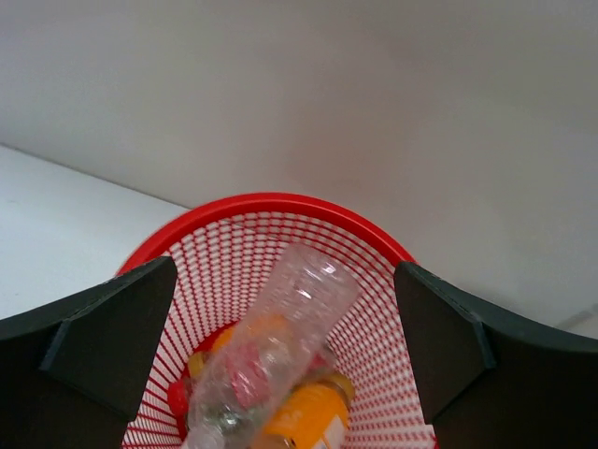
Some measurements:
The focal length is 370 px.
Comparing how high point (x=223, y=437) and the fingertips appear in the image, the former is lower.
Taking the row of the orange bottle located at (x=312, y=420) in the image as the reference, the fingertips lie above it.
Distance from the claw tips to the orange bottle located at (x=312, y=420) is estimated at 9.1 in.
